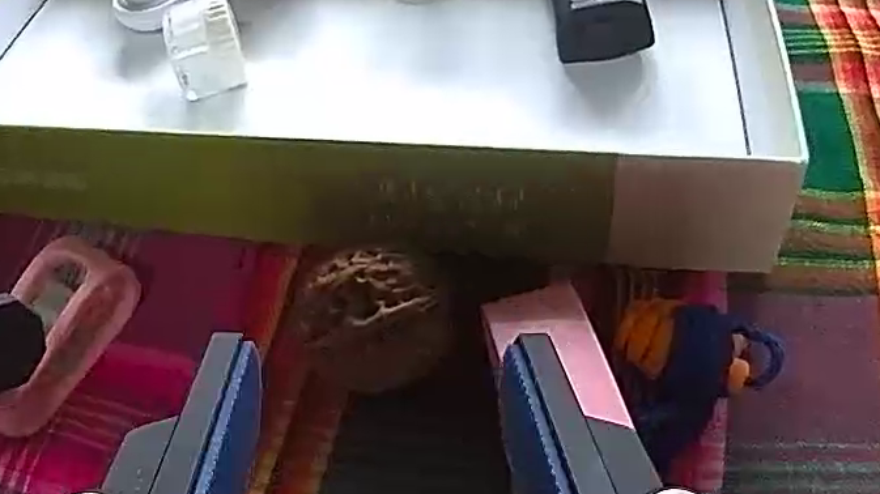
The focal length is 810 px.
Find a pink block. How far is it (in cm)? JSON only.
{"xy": [586, 354], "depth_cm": 13.2}
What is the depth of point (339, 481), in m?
0.145
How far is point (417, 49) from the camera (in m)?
0.226
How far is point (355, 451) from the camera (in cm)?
14.9
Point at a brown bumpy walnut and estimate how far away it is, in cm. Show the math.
Pixel: (379, 301)
Edges: (293, 332), (452, 309)
Apparent span = √((452 - 293)² + (332 - 309)²) = 161 px
True span ≈ 3.0 cm
Distance from the camera = focal length · true span / apparent span = 810 · 3.0 / 161 = 15.1 cm
